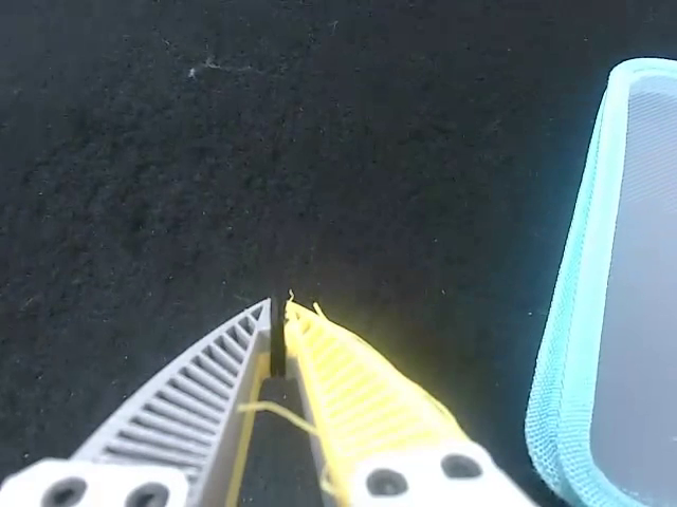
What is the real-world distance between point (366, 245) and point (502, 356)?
0.071m

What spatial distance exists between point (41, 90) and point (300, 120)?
0.149m

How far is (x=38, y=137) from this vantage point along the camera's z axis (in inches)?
9.97

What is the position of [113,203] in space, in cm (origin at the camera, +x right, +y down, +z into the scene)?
(-10.2, -2.1, 23.1)

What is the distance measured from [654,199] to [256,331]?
200 mm

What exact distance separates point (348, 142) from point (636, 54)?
17.9 cm

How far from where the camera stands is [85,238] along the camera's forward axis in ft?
0.729

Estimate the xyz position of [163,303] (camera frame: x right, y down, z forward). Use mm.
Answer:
(-69, 24, 203)

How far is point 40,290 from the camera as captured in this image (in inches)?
8.25

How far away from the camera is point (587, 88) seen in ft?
0.855

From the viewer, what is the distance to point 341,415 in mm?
92

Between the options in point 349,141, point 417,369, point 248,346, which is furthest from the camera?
point 349,141

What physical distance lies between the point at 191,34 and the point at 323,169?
0.131 metres

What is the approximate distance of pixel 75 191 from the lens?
0.236 meters

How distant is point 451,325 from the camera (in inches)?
7.58

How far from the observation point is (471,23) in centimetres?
29.1

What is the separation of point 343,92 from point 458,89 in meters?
0.062

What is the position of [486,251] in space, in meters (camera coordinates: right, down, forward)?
(0.069, 0.002, 0.209)

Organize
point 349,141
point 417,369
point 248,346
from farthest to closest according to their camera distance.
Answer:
point 349,141 → point 417,369 → point 248,346

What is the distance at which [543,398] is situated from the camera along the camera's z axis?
168mm

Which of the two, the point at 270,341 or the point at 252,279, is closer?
the point at 270,341

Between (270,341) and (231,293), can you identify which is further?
(231,293)
